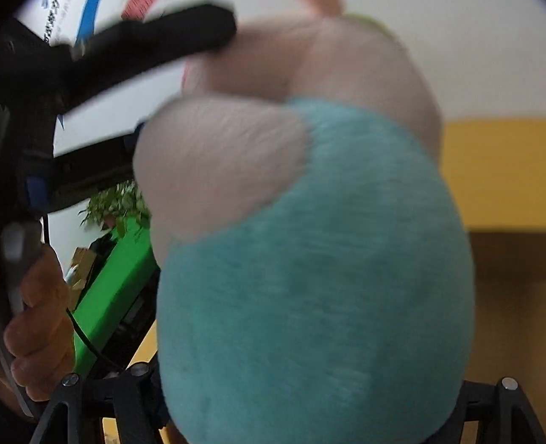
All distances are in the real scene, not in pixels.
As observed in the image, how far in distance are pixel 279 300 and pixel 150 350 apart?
1.607 feet

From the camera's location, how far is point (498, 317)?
162 mm

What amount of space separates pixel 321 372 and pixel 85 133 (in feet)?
5.643

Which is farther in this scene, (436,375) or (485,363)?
(485,363)

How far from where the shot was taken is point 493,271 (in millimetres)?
202

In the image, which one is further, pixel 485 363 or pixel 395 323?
pixel 485 363

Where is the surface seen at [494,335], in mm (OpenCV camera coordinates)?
(198, 97, 153)

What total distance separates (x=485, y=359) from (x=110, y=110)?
1.429 m

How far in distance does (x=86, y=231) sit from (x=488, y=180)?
232.1 centimetres

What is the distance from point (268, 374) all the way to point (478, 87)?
0.607 m

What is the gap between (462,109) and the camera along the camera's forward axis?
411 millimetres

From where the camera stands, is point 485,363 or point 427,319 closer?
point 427,319

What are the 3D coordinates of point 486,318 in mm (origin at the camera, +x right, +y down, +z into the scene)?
(199, 85, 171)

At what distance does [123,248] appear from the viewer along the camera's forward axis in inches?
43.36

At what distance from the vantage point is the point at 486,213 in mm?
260

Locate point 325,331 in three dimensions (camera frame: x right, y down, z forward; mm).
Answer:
(9, 19, 42)

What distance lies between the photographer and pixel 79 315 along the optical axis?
858 millimetres

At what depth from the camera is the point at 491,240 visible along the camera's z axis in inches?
8.40

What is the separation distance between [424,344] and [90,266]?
1.473m

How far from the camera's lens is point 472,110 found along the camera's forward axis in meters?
0.398

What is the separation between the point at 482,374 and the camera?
0.137 metres
